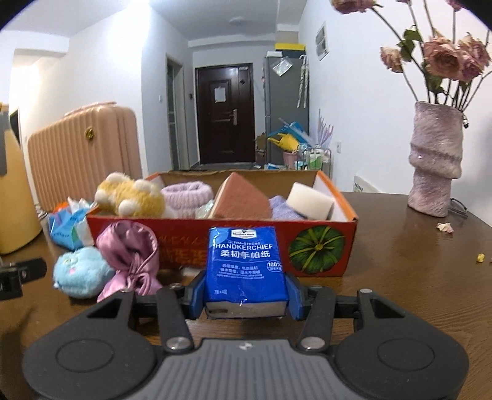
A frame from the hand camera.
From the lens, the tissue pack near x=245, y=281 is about 12.7 cm away.
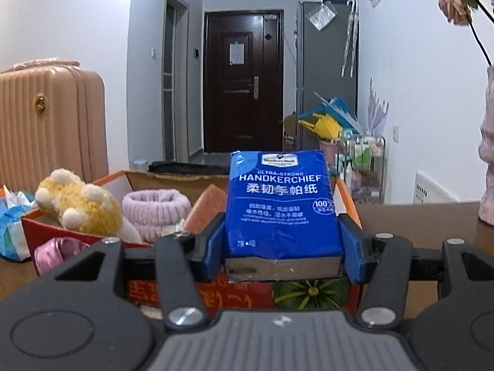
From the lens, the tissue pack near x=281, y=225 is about 12.8 cm away.
